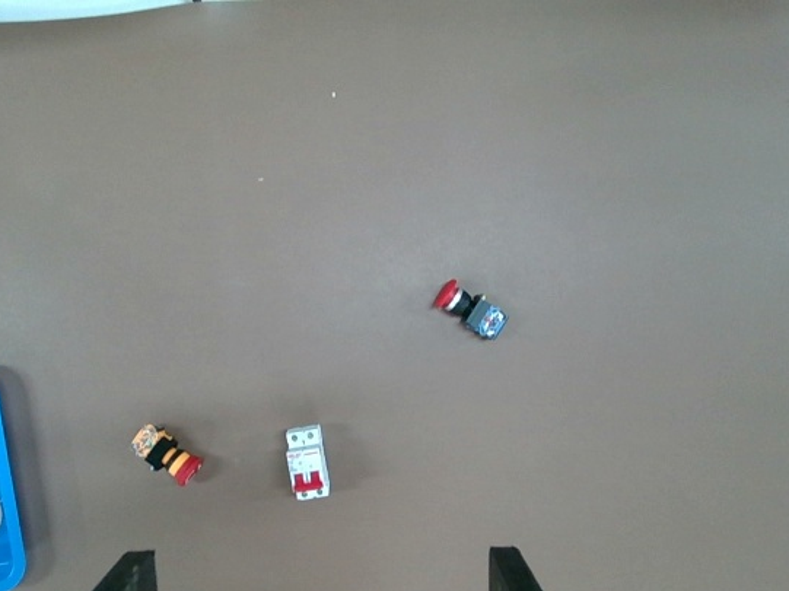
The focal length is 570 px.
side-to-side offset of the white circuit breaker near column 306, row 463 from fingertips
Answer in mm. No need to be exact.
Measured left/right from the fingertips, the white circuit breaker near column 306, row 463 sits 42 millimetres to the left.
How far to go forward till I'm level with the white circuit breaker near column 306, row 463? Answer in mm. No need to be exact.
Measured along the approach axis, the fingertips are short of the white circuit breaker near column 306, row 463 by 428 millimetres.
